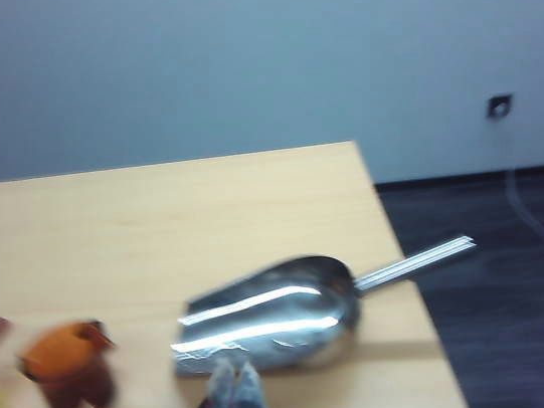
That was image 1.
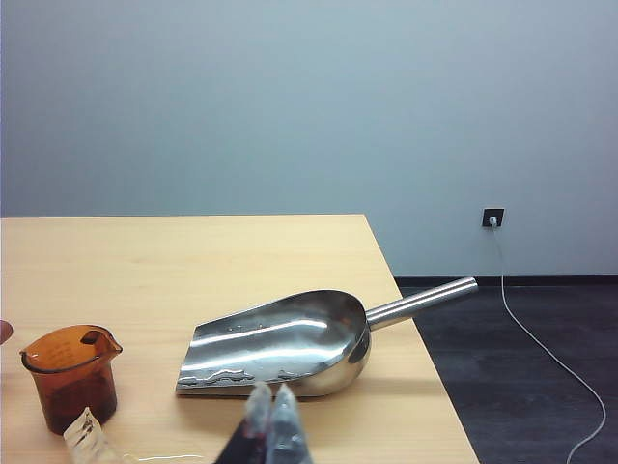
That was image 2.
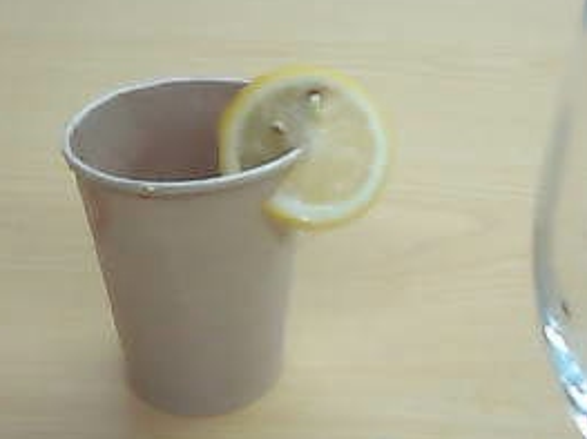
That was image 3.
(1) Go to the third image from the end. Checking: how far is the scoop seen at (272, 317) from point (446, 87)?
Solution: 168.1 centimeters or so.
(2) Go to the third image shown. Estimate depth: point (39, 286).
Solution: It's 40.1 centimeters away.
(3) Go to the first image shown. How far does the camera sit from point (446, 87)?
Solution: 183.2 centimeters.
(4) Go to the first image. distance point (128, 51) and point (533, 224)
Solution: roughly 167.4 centimeters
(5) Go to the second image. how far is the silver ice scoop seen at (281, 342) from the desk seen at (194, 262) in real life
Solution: About 24.7 centimeters.
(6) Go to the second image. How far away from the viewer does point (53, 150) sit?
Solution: The camera is 168.6 centimeters from point (53, 150).
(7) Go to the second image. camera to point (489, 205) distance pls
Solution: Looks like 197.8 centimeters.
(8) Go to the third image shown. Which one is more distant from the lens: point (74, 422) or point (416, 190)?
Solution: That would be point (416, 190).
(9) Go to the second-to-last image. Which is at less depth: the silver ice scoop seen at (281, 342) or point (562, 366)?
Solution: It's the silver ice scoop seen at (281, 342).
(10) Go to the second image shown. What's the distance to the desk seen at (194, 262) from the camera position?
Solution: Looks like 60.4 centimeters.
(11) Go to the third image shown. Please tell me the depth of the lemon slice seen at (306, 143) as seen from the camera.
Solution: The camera is 29.7 centimeters from the lemon slice seen at (306, 143).
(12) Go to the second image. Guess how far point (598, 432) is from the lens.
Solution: It's 131.3 centimeters away.
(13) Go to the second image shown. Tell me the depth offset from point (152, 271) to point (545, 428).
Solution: 75.3 centimeters behind.
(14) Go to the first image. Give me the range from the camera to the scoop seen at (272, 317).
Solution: I'd say 41.5 centimeters.
